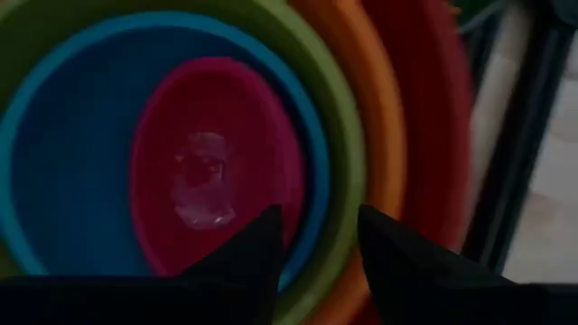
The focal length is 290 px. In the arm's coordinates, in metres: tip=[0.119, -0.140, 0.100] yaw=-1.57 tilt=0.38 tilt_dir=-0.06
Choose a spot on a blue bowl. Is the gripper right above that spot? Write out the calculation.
Blue bowl: pixel (79, 100)
Where the gripper would land: (312, 205)
Offset right in the image ≈ -0.121 m
Offset up in the image ≈ 0.052 m
Image right, in the arm's axes = (cos(yaw), sin(yaw)) = (cos(-1.57), sin(-1.57)) = (0.001, -1.000)
Image up, in the arm's axes = (-sin(yaw), cos(yaw)) = (1.000, 0.001)
Move = offset right · image right + offset up · image up = -0.121 · (0.001, -1.000) + 0.052 · (1.000, 0.001) = (0.052, 0.121) m
Target = tip + move = (0.119, -0.140) + (0.052, 0.121) = (0.171, -0.019) m
Distance to move = √(0.052² + 0.121²) = 0.132 m
Lined up (within 0.02 m)? 0.132 ≥ 0.02, so no
